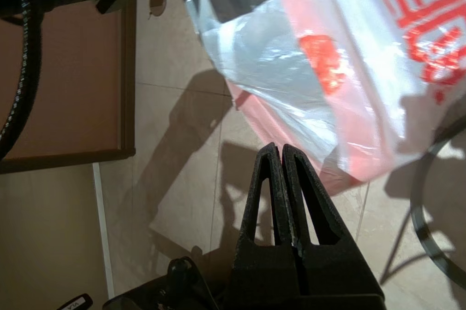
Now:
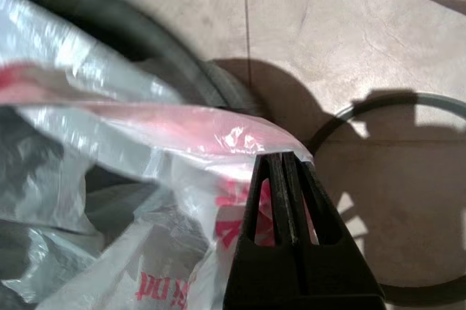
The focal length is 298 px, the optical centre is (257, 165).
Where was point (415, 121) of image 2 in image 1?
out of view
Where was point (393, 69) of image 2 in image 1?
out of view
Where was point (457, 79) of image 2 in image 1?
out of view
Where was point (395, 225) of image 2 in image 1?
out of view
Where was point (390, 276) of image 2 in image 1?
out of view
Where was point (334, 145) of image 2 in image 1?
out of view
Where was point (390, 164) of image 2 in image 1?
out of view
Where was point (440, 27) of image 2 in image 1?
out of view
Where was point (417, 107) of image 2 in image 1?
out of view
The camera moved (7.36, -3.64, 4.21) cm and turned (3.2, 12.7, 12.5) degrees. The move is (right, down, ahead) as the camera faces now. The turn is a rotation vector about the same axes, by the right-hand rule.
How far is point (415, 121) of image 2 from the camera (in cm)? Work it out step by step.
In image 1: out of view, so can't triangulate
Depth ≈ 33.2 cm
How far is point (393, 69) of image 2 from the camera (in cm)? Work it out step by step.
In image 1: out of view, so can't triangulate
Depth ≈ 33.0 cm
